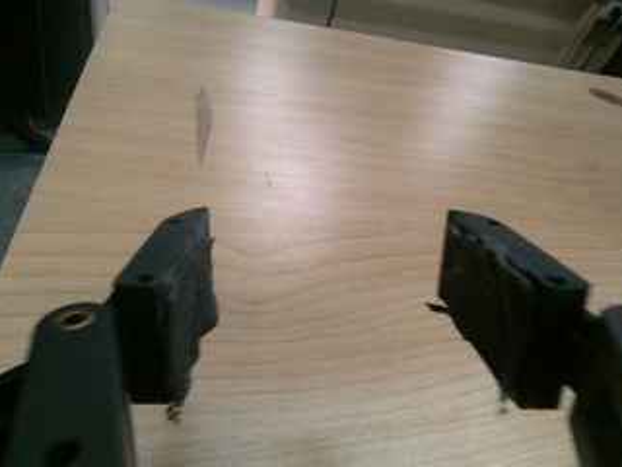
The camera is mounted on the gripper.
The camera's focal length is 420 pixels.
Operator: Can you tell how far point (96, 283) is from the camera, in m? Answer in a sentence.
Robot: The depth of point (96, 283) is 0.144 m.
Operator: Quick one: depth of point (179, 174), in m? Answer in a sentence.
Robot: Point (179, 174) is at a depth of 0.203 m.
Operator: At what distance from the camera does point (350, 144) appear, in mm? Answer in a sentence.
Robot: From the viewpoint of this photo, point (350, 144) is 269 mm away.
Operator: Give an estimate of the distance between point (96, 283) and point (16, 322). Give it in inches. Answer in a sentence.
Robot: Taking depth into account, point (96, 283) and point (16, 322) are 1.0 in apart.
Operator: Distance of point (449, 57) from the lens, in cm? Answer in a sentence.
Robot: From where the picture was taken, point (449, 57) is about 48.9 cm away.
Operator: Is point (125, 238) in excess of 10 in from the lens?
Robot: nope
